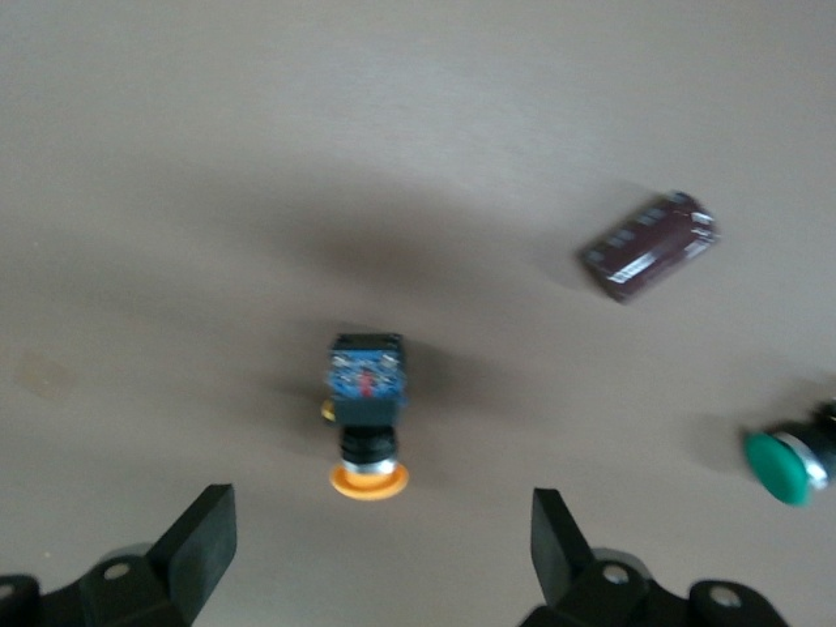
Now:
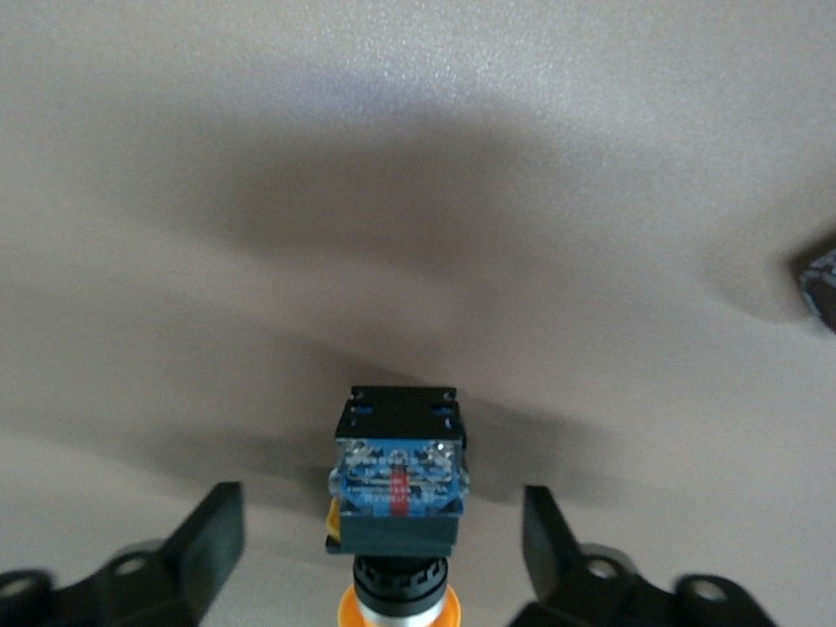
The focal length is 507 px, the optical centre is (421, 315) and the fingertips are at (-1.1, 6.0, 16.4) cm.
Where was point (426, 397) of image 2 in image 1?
[381, 336]
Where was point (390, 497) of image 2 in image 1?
[361, 387]
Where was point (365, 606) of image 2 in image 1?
[347, 462]
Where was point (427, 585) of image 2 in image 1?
[384, 446]
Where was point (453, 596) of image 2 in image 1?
[403, 467]
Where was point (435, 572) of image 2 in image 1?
[391, 442]
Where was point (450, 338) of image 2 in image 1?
[393, 304]
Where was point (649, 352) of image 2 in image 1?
[508, 308]
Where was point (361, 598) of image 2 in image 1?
[345, 457]
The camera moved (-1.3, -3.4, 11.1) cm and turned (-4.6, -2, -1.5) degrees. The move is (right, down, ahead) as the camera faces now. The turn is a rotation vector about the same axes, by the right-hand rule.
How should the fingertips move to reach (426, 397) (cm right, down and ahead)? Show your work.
Match in image 1: (381, 336)
Lens distortion: small
Without the rotation = (381, 336) rotated by (4.6, 2, 1.5) degrees = (399, 294)
Shift in y = 294 - 397 = -103 px
Pixels from centre = 294 - 315 = -21 px
Depth = (focal length · move down - pixels from centre · move ahead) / shift = (507 · (-3.4) - (-21) · 11.1) / (-103) = (-1723.8 - (-233.1)) / (-103) = -1490.7 / (-103) = 14.5 cm
Right of the camera = (x - centre x) · depth / focal length = (426 - 421) · 14.5 / 507 = 0.1 cm
Down from the camera = (y - centre y) · depth / focal length = (397 - 315) · 14.5 / 507 = 2.3 cm
Offset = (right, down, depth) - fingertips = (0.1, 2.3, 14.5) - (-1.1, 6.0, 16.4) = (1.2, -3.7, -1.9) cm
Would closing now pinch that exact spot? no
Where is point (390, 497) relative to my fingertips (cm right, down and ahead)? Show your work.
Match in image 1: (361, 387)
Lens distortion: small
Without the rotation = (361, 387) rotated by (4.6, 2, 1.5) degrees = (378, 344)
Shift in y = 344 - 497 = -153 px
Pixels from centre = 344 - 315 = 29 px
Depth = (focal length · move down - pixels from centre · move ahead) / shift = (507 · (-3.4) - 29 · 11.1) / (-153) = (-1723.8 - 321.9) / (-153) = -2045.7 / (-153) = 13.4 cm
Right of the camera = (x - centre x) · depth / focal length = (390 - 421) · 13.4 / 507 = -0.8 cm
Down from the camera = (y - centre y) · depth / focal length = (497 - 315) · 13.4 / 507 = 4.8 cm
Offset = (right, down, depth) - fingertips = (-0.8, 4.8, 13.4) - (-1.1, 6.0, 16.4) = (0.3, -1.2, -3.0) cm
Would closing now pinch that exact spot? maybe
